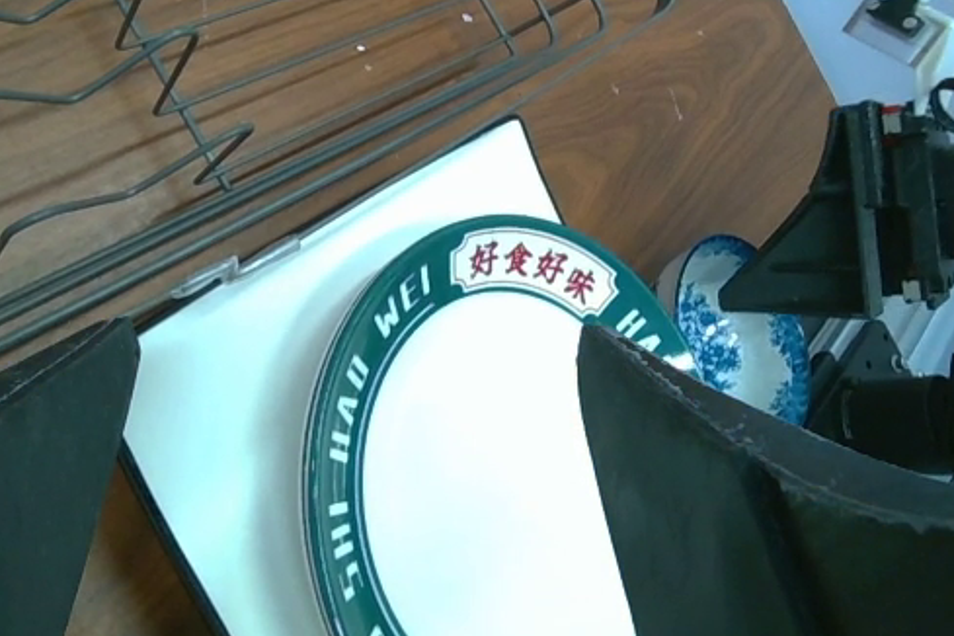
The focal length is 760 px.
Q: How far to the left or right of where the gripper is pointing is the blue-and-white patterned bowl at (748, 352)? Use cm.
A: 21.9 centimetres to the right.
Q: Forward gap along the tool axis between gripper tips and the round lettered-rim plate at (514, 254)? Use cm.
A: 11.0 centimetres.
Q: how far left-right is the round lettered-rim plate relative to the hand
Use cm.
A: 5.7 centimetres to the right.
